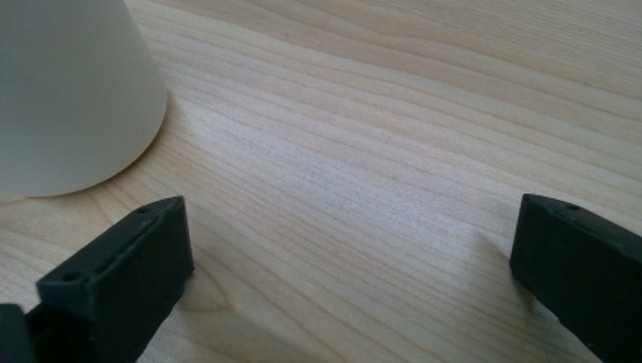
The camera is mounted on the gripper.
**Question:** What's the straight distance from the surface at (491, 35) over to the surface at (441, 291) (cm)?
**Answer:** 11.3

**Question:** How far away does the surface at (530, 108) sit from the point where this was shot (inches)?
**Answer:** 4.8

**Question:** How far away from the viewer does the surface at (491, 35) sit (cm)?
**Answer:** 14.1

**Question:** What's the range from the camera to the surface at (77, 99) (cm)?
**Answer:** 7.8

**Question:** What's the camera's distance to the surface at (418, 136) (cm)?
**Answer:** 11.7

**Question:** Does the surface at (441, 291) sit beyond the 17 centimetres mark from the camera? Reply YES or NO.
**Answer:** NO

